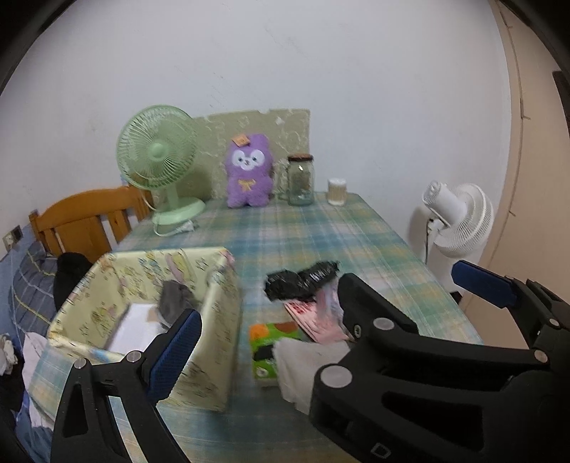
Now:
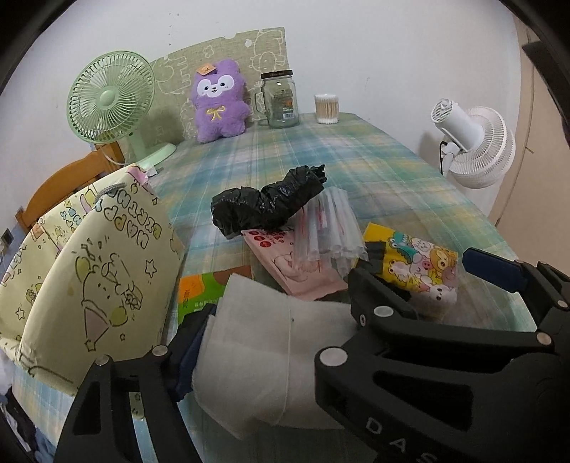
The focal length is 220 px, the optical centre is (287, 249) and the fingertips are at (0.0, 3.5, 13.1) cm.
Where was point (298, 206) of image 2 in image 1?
[321, 287]
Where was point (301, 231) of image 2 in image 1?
[321, 303]
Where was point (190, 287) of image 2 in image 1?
[258, 331]
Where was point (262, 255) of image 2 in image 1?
[298, 318]
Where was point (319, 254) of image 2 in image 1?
[331, 318]
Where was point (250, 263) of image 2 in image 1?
[289, 319]
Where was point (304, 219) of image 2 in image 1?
[322, 294]
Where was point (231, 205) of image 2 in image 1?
[281, 283]
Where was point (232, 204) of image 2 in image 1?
[282, 282]
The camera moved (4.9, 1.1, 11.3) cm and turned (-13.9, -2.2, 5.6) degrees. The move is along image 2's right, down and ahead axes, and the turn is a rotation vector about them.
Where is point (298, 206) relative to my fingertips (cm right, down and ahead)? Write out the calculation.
Same point in image 1: (321, 287)
Lens distortion: small
Corrected for the turn = (321, 287) rotated by (13.9, 2.2, -5.6) degrees = (330, 229)
Shift in x = 330 - 298 = 32 px
Pixels from centre = 330 - 287 = 43 px
Depth = (focal length * move right - pixels from centre * move ahead) / shift = (220 * 4.9 - 43 * 11.3) / 32 = (1078 - 485.9) / 32 = 592.1 / 32 = 18.5 cm
Right of the camera = (x - centre x) * depth / focal length = (298 - 287) * 18.5 / 220 = 0.9 cm
Down from the camera = (y - centre y) * depth / focal length = (206 - 249) * 18.5 / 220 = -3.6 cm
Offset = (right, down, depth) - fingertips = (0.9, -3.6, 18.5) - (0.0, 3.5, 13.1) = (0.9, -7.1, 5.4) cm
Would the fingertips close on that exact spot? no
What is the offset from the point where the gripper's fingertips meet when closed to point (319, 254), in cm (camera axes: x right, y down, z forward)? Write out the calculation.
Same point in image 1: (331, 318)
Lens distortion: too large to triangulate
Depth by eye ≈ 14.1 cm
Right of the camera = (x - centre x) * depth / focal length = (319 - 287) * 14.1 / 220 = 2.1 cm
Down from the camera = (y - centre y) * depth / focal length = (254 - 249) * 14.1 / 220 = 0.3 cm
Offset = (right, down, depth) - fingertips = (2.1, 0.3, 14.1) - (0.0, 3.5, 13.1) = (2.1, -3.2, 1.0) cm
Would the fingertips close on that exact spot? no
